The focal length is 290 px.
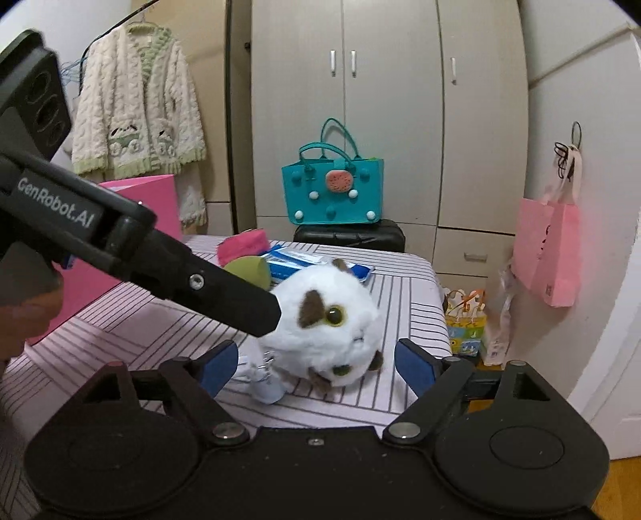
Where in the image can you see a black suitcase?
(348, 236)

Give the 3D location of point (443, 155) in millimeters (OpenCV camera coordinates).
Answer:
(452, -433, 923)

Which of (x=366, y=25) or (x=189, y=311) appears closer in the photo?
(x=189, y=311)

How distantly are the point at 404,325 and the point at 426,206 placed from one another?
89.1 cm

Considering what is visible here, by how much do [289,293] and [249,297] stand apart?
5.1 cm

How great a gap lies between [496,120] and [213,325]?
3.649ft

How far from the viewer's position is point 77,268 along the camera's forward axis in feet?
0.800

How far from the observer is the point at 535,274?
686 millimetres

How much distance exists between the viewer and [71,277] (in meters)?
0.238

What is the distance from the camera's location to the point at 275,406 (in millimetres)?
168

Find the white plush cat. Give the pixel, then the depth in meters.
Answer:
(324, 324), 0.148 meters

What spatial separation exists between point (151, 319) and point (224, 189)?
3.733 feet

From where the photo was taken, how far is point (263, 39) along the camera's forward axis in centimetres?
84.8

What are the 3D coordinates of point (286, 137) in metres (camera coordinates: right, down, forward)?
(-0.104, -0.515, 1.007)

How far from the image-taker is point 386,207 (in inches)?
41.44

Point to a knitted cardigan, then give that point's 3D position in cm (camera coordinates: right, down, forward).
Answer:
(140, 116), at (-63.4, -58.7, 83.4)

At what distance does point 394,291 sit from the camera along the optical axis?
0.302 metres

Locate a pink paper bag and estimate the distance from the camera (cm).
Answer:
(549, 251), 60.8 cm

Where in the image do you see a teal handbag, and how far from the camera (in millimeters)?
(332, 192), 892 millimeters

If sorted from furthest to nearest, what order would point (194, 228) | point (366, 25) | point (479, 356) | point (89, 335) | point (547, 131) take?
point (194, 228)
point (479, 356)
point (366, 25)
point (547, 131)
point (89, 335)

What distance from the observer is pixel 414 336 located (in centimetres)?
23.1

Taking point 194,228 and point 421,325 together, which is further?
point 194,228
